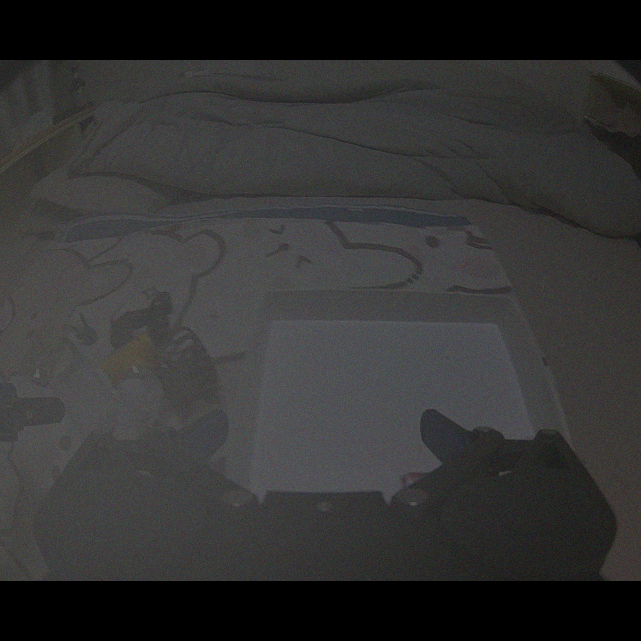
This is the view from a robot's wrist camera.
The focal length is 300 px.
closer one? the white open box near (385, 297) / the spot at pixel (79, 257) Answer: The white open box near (385, 297) is closer.
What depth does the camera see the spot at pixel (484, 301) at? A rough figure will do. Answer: Depth: 34 cm.
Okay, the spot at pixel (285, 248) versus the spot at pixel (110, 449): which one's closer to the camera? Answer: The spot at pixel (110, 449) is nearer.
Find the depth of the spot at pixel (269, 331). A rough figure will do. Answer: About 36 cm.
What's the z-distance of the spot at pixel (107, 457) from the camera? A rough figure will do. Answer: Roughly 7 cm from the viewpoint.
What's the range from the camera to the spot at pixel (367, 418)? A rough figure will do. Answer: Close to 29 cm.
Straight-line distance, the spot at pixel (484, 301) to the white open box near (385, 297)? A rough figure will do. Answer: It's about 13 cm.
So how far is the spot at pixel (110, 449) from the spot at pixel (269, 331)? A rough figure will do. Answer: ~30 cm
